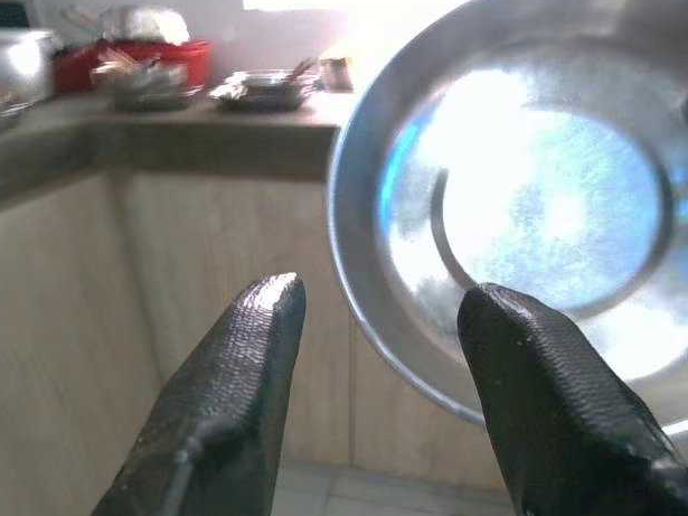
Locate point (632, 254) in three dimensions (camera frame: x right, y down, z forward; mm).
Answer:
(102, -1, 158)

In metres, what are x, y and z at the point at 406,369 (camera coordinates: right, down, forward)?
(0.019, 0.034, 0.139)

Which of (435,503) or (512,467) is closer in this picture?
(512,467)

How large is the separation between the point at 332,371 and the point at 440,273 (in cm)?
74.5

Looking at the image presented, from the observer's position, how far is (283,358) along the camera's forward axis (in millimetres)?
77

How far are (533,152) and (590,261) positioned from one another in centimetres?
4.7

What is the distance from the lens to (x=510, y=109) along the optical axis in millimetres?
180

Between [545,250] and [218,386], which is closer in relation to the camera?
[218,386]

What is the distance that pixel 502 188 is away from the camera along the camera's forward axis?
0.575 feet

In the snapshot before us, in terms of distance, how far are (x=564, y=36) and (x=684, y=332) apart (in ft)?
0.377

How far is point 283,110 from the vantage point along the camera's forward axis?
0.781 m

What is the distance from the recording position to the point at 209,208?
78.6 cm

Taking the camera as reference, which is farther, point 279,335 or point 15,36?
point 15,36

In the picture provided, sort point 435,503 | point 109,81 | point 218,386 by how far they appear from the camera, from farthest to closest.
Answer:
point 435,503, point 109,81, point 218,386

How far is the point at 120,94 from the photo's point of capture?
0.786 metres

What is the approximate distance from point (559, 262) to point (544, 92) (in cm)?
6.8

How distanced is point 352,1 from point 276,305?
1.167 meters

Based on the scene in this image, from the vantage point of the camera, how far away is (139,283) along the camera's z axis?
0.870 metres

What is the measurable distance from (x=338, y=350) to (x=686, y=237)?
740 mm

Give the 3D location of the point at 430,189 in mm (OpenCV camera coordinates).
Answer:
(34, -27, 182)

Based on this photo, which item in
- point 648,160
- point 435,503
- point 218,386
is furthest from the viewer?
point 435,503

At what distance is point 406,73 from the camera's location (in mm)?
176

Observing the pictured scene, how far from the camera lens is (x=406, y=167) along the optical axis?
0.184 m
